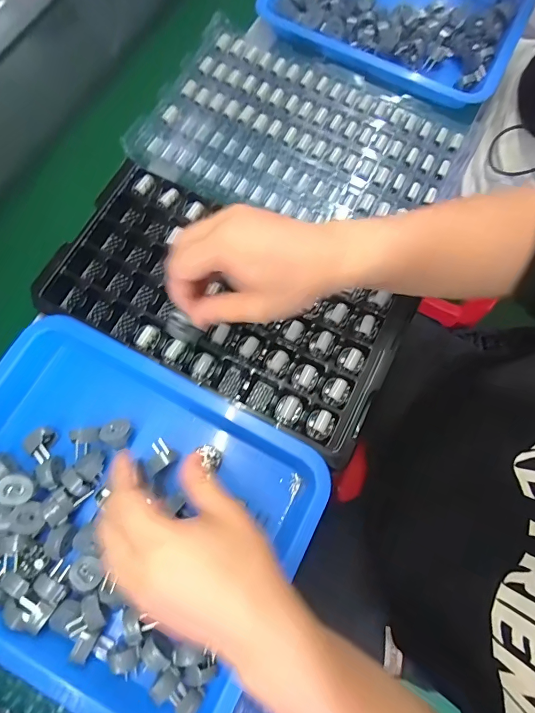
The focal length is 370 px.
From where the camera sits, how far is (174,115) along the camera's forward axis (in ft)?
1.47

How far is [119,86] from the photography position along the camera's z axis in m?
1.30

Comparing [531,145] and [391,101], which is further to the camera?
[531,145]

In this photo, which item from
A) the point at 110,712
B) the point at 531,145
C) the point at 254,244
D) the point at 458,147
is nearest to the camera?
the point at 254,244

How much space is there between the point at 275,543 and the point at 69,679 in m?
0.19

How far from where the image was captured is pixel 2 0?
121.8 cm

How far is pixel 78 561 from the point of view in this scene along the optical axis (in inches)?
12.71

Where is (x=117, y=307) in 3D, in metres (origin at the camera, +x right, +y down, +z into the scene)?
(-0.155, -0.050, 0.381)

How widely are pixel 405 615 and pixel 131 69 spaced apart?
64.77 inches

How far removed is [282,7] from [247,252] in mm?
450

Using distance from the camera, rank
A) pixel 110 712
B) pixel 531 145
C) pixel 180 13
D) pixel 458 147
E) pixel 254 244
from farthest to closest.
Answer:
pixel 180 13
pixel 531 145
pixel 458 147
pixel 110 712
pixel 254 244

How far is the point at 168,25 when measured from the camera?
1230mm

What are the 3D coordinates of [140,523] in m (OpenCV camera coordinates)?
(-0.079, 0.104, 0.230)

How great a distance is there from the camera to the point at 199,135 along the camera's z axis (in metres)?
0.45

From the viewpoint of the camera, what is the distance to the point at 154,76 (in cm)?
130.0

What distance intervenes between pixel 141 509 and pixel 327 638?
0.512 feet

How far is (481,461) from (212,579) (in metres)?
0.24

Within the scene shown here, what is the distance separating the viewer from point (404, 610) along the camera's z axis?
362mm

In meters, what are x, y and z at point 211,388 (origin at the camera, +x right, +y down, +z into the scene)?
(-0.055, 0.031, 0.361)

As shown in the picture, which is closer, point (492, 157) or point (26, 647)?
point (26, 647)

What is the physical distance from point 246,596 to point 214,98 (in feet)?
1.71

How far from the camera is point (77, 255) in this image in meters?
0.39

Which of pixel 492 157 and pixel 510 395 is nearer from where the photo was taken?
pixel 510 395
